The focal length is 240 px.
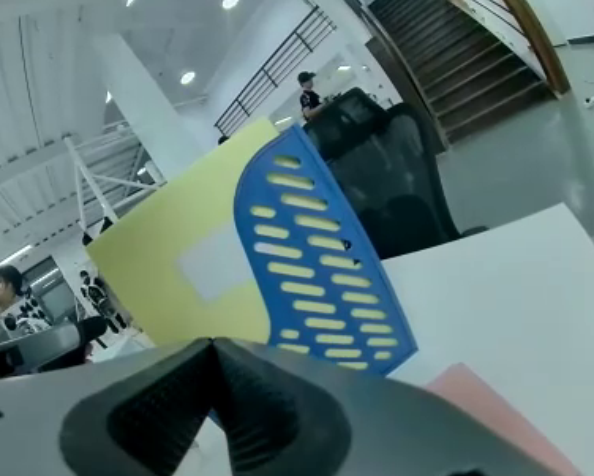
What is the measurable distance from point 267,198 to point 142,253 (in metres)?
0.134

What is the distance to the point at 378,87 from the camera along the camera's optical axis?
4.877 meters

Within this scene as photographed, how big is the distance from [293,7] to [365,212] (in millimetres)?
6638

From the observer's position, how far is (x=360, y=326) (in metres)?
0.261

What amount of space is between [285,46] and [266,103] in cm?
160.8

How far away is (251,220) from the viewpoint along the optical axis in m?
0.219

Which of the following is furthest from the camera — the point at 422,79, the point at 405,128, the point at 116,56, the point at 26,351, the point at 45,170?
the point at 422,79

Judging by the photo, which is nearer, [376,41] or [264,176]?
[264,176]

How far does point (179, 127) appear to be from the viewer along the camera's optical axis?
4.300ft

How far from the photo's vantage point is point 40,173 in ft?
5.882

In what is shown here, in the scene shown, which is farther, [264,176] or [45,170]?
[45,170]

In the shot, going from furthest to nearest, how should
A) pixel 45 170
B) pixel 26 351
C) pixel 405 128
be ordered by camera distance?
pixel 45 170 > pixel 405 128 > pixel 26 351

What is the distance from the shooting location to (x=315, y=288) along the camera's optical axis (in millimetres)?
242

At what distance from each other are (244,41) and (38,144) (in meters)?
5.878

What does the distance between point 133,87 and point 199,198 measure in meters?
1.624

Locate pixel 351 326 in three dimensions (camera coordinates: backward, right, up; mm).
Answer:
(-258, 60, -93)

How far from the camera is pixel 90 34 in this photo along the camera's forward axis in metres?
0.892

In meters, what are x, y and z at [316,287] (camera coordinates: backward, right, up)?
(-0.242, 0.020, -0.048)

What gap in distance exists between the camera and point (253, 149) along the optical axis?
0.702ft

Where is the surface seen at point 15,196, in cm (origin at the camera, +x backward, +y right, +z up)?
(-165.3, -357.4, 46.7)

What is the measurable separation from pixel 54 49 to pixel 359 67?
5783 mm

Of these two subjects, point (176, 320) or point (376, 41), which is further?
point (376, 41)

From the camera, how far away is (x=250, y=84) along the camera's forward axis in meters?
5.769
